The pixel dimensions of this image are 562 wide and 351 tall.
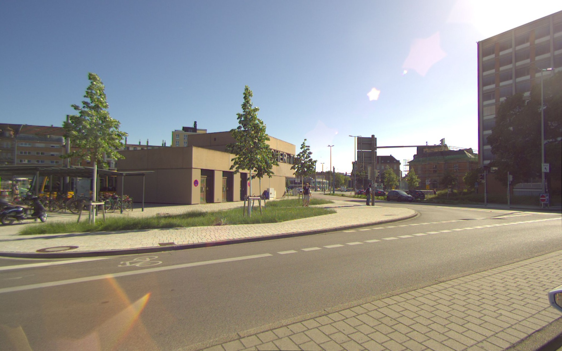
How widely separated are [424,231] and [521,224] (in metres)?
4.55

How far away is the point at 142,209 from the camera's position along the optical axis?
18.3 meters

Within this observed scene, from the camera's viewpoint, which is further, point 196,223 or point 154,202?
point 154,202

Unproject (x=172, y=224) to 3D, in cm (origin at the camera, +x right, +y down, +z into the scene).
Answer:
(-425, 172, 1105)

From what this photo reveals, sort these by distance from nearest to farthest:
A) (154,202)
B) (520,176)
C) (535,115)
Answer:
(154,202) → (535,115) → (520,176)

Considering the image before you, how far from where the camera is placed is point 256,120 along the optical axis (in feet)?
45.8

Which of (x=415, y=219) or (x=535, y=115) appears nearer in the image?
(x=415, y=219)

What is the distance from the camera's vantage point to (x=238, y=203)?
77.7 ft

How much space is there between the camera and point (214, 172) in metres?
26.0

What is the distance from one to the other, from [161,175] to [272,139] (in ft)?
51.8

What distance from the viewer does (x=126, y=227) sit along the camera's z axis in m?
10.5

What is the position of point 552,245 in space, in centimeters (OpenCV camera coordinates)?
(584, 142, 625)

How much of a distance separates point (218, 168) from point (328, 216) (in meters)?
15.3

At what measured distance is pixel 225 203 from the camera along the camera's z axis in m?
23.4

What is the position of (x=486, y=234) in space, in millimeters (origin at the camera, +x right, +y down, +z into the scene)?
(6053, 1628, 8601)

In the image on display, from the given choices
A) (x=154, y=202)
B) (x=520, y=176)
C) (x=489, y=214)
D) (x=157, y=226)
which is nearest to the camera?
(x=157, y=226)

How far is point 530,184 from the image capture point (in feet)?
179

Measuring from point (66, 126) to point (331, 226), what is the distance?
1072cm

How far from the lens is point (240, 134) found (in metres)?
13.9

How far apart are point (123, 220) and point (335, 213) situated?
9897mm

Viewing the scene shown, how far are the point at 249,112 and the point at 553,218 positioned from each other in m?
15.0

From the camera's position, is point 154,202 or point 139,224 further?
point 154,202

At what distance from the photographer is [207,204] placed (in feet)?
71.3
